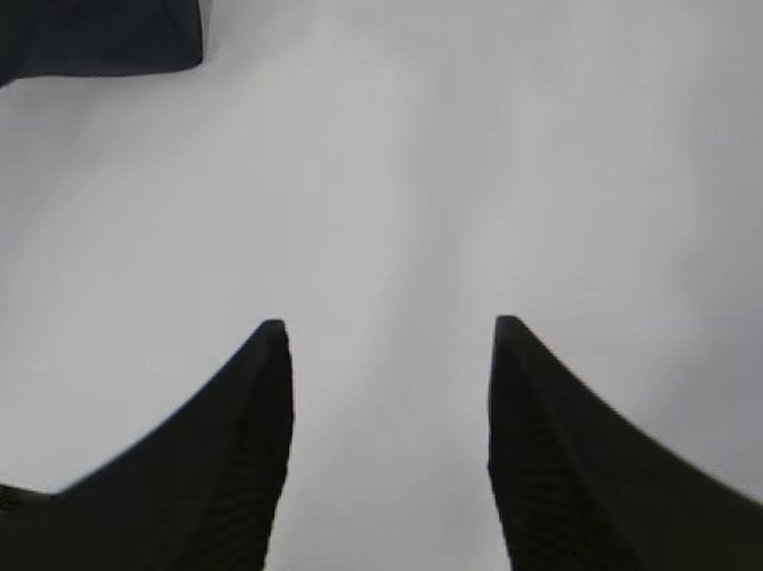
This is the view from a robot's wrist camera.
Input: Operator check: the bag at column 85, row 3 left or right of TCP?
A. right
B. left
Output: B
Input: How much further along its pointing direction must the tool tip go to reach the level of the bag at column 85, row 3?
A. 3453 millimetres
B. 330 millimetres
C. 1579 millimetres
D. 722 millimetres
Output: B
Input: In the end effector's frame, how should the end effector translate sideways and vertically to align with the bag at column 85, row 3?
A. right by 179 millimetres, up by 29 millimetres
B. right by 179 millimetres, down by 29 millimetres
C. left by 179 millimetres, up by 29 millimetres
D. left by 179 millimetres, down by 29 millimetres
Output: C
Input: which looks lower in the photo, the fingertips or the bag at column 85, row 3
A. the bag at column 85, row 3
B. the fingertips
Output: B
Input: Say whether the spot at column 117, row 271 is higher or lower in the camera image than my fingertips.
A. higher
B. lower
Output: A
